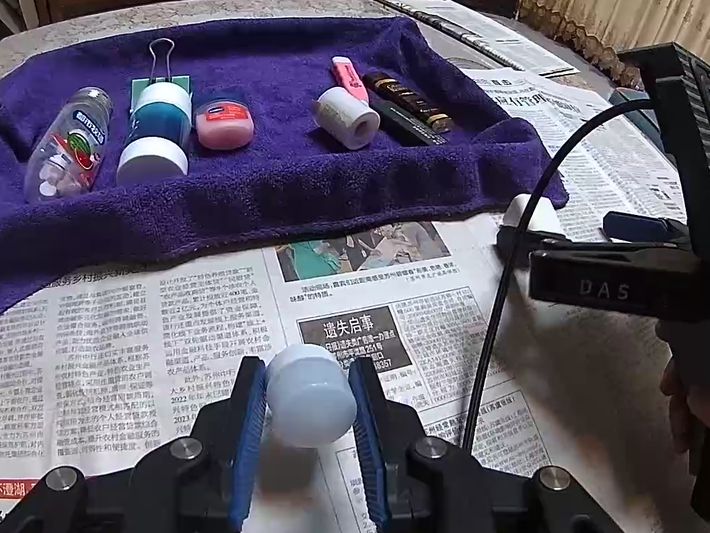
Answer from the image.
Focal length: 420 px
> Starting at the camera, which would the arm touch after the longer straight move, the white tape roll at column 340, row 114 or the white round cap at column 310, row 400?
The white tape roll
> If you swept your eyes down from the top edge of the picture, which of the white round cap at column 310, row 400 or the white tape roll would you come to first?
The white tape roll
